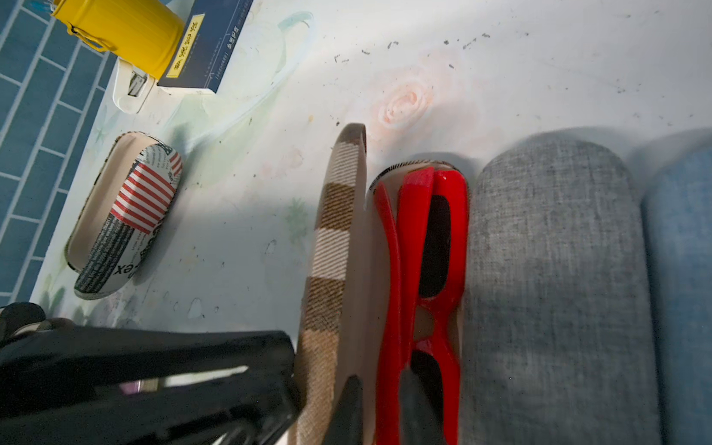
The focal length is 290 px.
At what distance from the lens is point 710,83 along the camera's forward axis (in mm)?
115

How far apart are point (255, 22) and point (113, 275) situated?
0.980 ft

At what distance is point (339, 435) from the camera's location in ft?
0.232

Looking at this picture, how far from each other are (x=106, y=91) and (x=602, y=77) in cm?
77.8

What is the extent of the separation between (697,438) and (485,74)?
0.175 meters

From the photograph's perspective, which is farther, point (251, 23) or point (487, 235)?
point (251, 23)

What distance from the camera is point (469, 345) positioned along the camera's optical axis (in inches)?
4.52

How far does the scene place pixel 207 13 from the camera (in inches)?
15.67

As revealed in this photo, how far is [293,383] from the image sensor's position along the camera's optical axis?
9.1 cm

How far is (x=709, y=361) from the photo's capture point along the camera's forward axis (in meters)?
0.074

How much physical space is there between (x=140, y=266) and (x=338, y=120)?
0.284 meters

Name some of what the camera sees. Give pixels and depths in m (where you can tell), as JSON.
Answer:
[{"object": "grey case", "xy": [553, 288], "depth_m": 0.100}, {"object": "glasses case", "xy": [335, 240]}]

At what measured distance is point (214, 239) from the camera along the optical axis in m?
0.286

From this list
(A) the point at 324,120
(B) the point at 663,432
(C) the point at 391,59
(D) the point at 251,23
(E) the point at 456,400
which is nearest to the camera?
(B) the point at 663,432

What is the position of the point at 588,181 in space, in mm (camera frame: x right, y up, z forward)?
(90, 15, 105)

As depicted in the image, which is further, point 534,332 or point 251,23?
point 251,23

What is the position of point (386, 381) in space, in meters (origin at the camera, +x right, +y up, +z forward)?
(0.013, -0.059, 0.115)

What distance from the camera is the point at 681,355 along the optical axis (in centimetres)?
7.8
